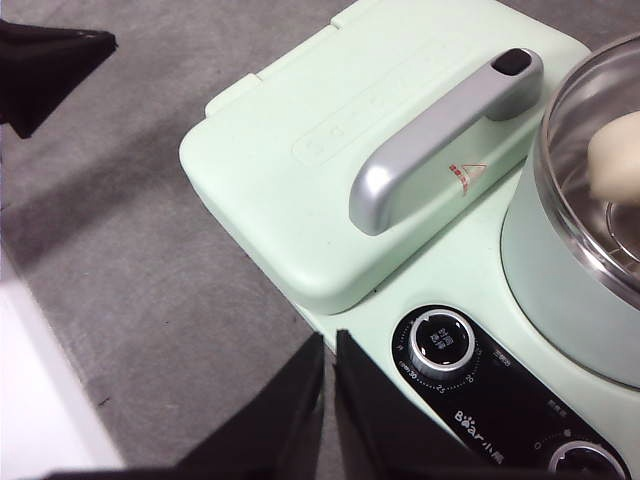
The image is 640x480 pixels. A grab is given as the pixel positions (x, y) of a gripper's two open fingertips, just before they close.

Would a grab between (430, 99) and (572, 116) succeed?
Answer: No

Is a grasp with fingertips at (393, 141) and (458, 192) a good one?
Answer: Yes

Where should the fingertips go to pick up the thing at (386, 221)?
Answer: [[378, 140], [470, 197]]

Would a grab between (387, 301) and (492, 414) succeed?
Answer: Yes

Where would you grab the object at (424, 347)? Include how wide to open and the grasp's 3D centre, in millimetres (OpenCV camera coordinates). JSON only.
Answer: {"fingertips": [[397, 358], [483, 344]], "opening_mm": 47, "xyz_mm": [60, 61, 243]}

